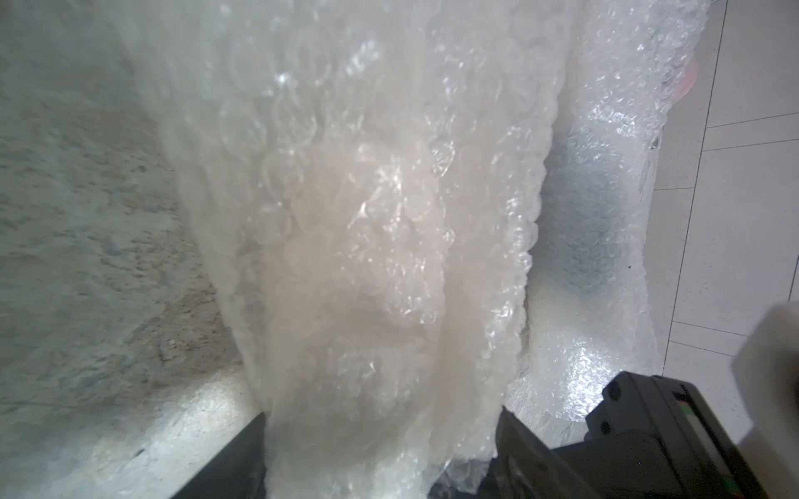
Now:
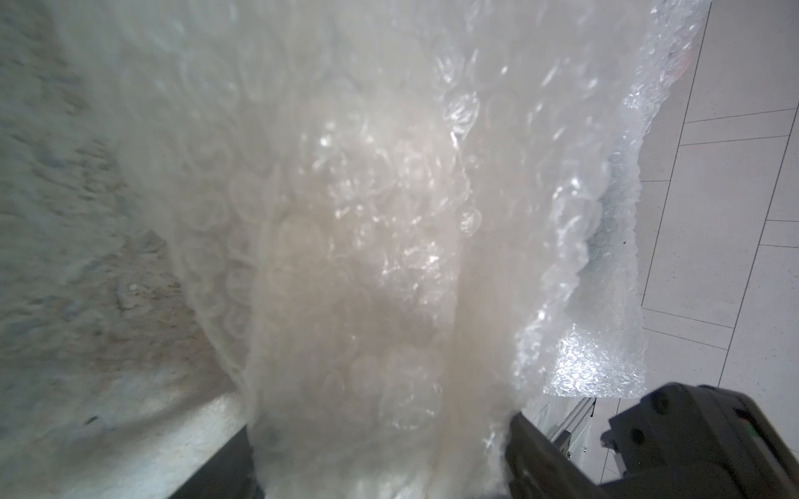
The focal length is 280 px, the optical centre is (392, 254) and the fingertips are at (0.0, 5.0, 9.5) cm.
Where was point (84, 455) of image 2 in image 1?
[134, 481]
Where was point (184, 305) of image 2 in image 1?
[211, 353]
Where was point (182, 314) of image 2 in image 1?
[210, 361]
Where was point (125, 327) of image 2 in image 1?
[166, 374]
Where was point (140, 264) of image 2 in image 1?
[177, 323]
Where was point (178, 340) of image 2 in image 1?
[206, 383]
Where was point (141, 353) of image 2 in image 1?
[178, 395]
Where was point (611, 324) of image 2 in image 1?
[622, 348]
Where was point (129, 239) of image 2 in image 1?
[169, 304]
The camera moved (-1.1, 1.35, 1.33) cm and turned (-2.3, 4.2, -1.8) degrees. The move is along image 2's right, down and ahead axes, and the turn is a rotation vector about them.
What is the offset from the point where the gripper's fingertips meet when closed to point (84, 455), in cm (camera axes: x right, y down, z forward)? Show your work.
Same point in image 1: (134, 481)
Lens distortion: small, but non-square pixels can throw off triangulation
Depth ≈ 7.7 cm
Right of the camera ≈ -8.5 cm
Down from the camera ≈ 5.2 cm
Offset = (right, down, depth) - fingertips = (-8.5, 5.2, 7.7) - (0.0, 5.0, 9.5) = (-8.5, 0.2, -1.8) cm
Would the fingertips close on that exact spot? no
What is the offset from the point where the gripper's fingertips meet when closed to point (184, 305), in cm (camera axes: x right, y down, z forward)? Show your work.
Same point in image 1: (211, 353)
Lens distortion: small, but non-square pixels can throw off triangulation
Depth ≈ 8.6 cm
Right of the camera = (x - centre x) × depth / focal length = (184 - 392) × 8.6 / 280 = -6.4 cm
Down from the camera = (y - centre y) × depth / focal length = (305 - 254) × 8.6 / 280 = 1.6 cm
Offset = (right, down, depth) - fingertips = (-6.4, 1.6, 8.6) - (0.0, 5.0, 9.5) = (-6.4, -3.4, -0.9) cm
Would the fingertips close on that exact spot? no
